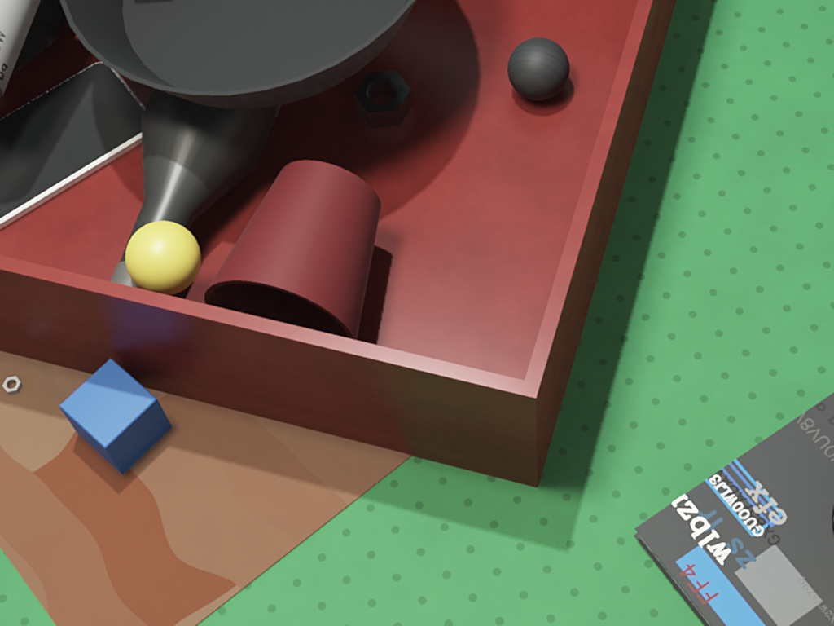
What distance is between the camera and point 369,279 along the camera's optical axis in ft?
3.041

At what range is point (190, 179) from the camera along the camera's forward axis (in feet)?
2.969

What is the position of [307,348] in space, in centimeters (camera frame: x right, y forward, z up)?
(-5.7, 78.3, -1.8)

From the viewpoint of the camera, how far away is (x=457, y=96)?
3.240 ft

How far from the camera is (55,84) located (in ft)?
3.341

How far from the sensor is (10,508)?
875mm

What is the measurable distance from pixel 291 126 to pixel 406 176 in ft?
0.286

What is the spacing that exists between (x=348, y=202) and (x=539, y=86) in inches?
6.52

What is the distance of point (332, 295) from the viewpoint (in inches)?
32.96

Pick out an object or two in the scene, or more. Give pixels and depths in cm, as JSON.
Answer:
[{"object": "ball", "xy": [538, 68], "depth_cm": 94.9}]

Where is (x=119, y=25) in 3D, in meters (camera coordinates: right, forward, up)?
(-0.185, 0.936, 0.178)

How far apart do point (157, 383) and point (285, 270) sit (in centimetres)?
12.1

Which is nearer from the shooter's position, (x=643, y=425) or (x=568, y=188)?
(x=643, y=425)

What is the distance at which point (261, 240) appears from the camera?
847 millimetres

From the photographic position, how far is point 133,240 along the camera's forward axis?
85.5 centimetres

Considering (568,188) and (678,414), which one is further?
(568,188)

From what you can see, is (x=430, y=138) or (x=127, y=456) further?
(x=430, y=138)

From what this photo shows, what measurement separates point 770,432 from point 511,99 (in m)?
0.278
